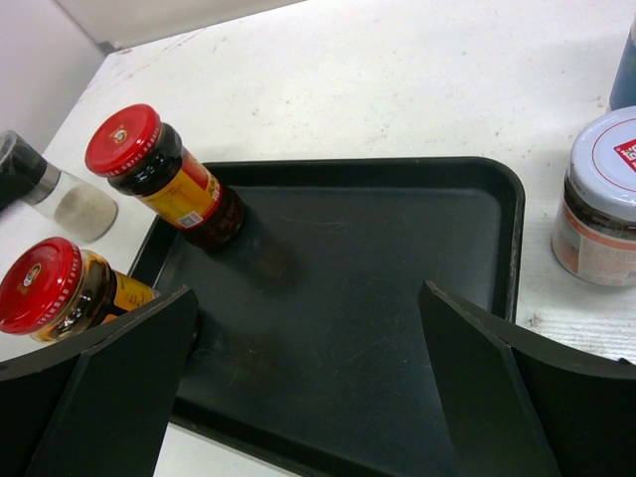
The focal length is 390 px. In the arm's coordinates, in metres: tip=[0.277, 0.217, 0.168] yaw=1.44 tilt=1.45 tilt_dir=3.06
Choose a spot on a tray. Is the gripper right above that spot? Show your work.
Tray: at (308, 375)
Going straight down, the gripper lands at: (398, 378)
Offset right in the picture ≈ -0.066 m
Offset up in the picture ≈ 0.009 m
Picture right, in the arm's axes = (cos(yaw), sin(yaw)) = (cos(1.44), sin(1.44)) = (0.130, 0.991)
Picture up, in the arm's axes = (-sin(yaw), cos(yaw)) = (-0.991, 0.130)
Move = offset right × picture right + offset up × picture up = -0.066 × (0.130, 0.991) + 0.009 × (-0.991, 0.130) = (-0.017, -0.064) m
Target = tip + move = (0.277, 0.217) + (-0.017, -0.064) = (0.260, 0.153) m
Length of the move = √((-0.017)² + (-0.064)²) = 0.066 m
Lined up (within 0.02 m)? 0.066 ≥ 0.02, so no
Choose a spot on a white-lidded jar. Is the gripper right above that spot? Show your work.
White-lidded jar: at (594, 228)
Going straight down, the gripper lands at: (398, 378)
Offset right in the picture ≈ 0.123 m
Offset up in the picture ≈ 0.046 m
Picture right, in the arm's axes = (cos(yaw), sin(yaw)) = (cos(1.44), sin(1.44)) = (0.130, 0.991)
Picture up, in the arm's axes = (-sin(yaw), cos(yaw)) = (-0.991, 0.130)
Move = offset right × picture right + offset up × picture up = 0.123 × (0.130, 0.991) + 0.046 × (-0.991, 0.130) = (-0.030, 0.128) m
Target = tip + move = (0.277, 0.217) + (-0.030, 0.128) = (0.247, 0.345) m
Length of the move = √((-0.030)² + 0.128²) = 0.131 m
Lined up (within 0.02 m)? 0.131 ≥ 0.02, so no
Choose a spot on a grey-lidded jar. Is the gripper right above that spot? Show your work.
Grey-lidded jar: at (80, 208)
Going straight down, the gripper lands at: (398, 378)
Offset right in the picture ≈ -0.327 m
Offset up in the picture ≈ 0.209 m
Picture right, in the arm's axes = (cos(yaw), sin(yaw)) = (cos(1.44), sin(1.44)) = (0.130, 0.991)
Picture up, in the arm's axes = (-sin(yaw), cos(yaw)) = (-0.991, 0.130)
Move = offset right × picture right + offset up × picture up = -0.327 × (0.130, 0.991) + 0.209 × (-0.991, 0.130) = (-0.250, -0.297) m
Target = tip + move = (0.277, 0.217) + (-0.250, -0.297) = (0.027, -0.080) m
Length of the move = √((-0.250)² + (-0.297)²) = 0.388 m
Lined up (within 0.02 m)? 0.388 ≥ 0.02, so no
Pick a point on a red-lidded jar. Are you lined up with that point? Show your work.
Red-lidded jar: at (135, 149)
Going straight down, the gripper lands at: (398, 378)
Offset right in the picture ≈ -0.139 m
Offset up in the picture ≈ 0.142 m
Picture right, in the arm's axes = (cos(yaw), sin(yaw)) = (cos(1.44), sin(1.44)) = (0.130, 0.991)
Picture up, in the arm's axes = (-sin(yaw), cos(yaw)) = (-0.991, 0.130)
Move = offset right × picture right + offset up × picture up = -0.139 × (0.130, 0.991) + 0.142 × (-0.991, 0.130) = (-0.159, -0.119) m
Target = tip + move = (0.277, 0.217) + (-0.159, -0.119) = (0.118, 0.098) m
Length of the move = √((-0.159)² + (-0.119)²) = 0.199 m
Lined up (within 0.02 m)? 0.199 ≥ 0.02, so no
